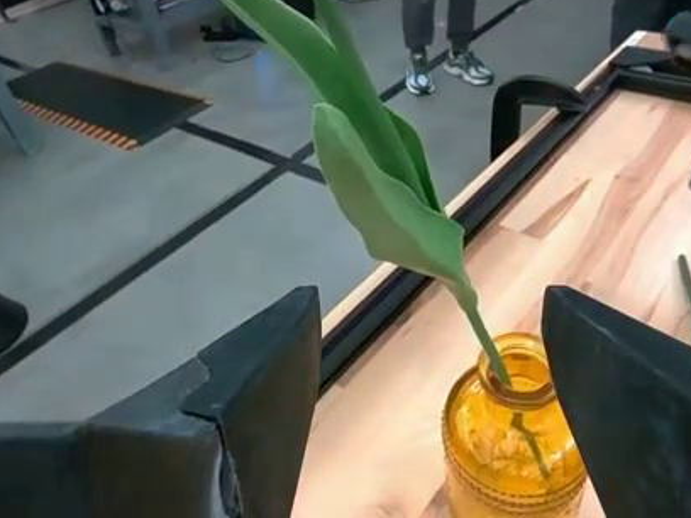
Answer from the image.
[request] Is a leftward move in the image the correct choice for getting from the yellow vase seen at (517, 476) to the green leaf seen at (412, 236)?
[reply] yes
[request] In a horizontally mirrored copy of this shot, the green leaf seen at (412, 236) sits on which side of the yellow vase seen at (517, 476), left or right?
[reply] right
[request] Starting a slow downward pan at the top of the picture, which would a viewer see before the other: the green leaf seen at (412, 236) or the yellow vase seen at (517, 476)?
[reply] the green leaf
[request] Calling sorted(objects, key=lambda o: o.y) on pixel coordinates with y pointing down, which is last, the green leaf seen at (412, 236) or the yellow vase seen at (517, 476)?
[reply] the yellow vase
